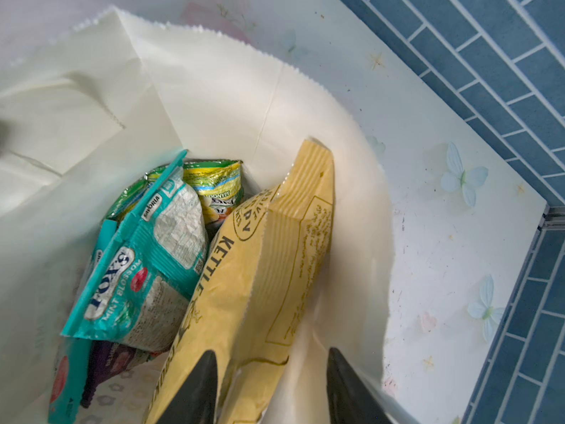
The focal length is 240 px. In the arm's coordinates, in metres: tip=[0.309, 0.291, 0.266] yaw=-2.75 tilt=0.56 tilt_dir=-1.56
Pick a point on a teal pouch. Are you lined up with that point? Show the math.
Teal pouch: at (130, 308)
Spot straight below the gripper: (224, 270)
Error right in the image ≈ -0.074 m
Error up in the image ≈ -0.001 m
Image right, in the arm's axes = (cos(yaw), sin(yaw)) = (cos(-2.75), sin(-2.75)) = (-0.924, -0.382)
Image up, in the arm's axes = (-sin(yaw), cos(yaw)) = (0.382, -0.924)
Move = error right * image right + error up * image up = -0.074 * (-0.924, -0.382) + (-0.001) * (0.382, -0.924) = (0.068, 0.029) m
Target = tip + move = (0.309, 0.291) + (0.068, 0.029) = (0.377, 0.320) m
Length of the move = sqrt(0.068^2 + 0.029^2) = 0.074 m
Lined up (within 0.02 m)? 0.074 >= 0.02, so no
